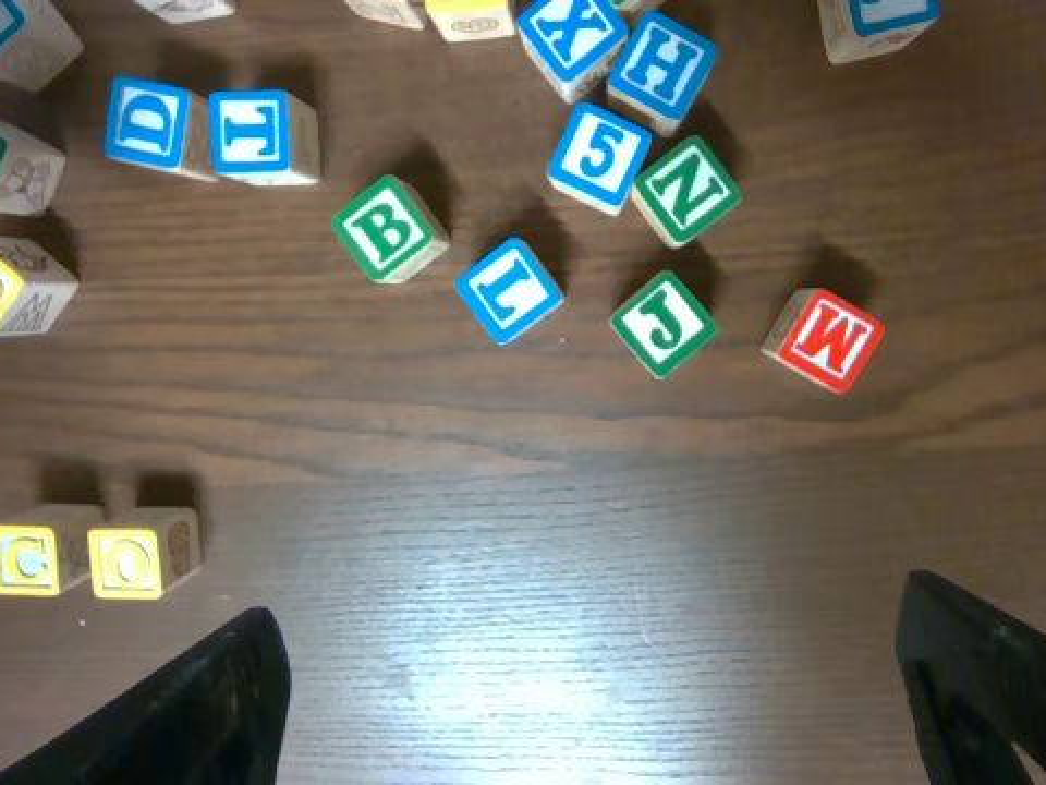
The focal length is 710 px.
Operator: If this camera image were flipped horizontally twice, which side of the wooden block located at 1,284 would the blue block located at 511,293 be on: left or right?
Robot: Right.
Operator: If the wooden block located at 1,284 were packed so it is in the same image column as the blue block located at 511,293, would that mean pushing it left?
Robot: No.
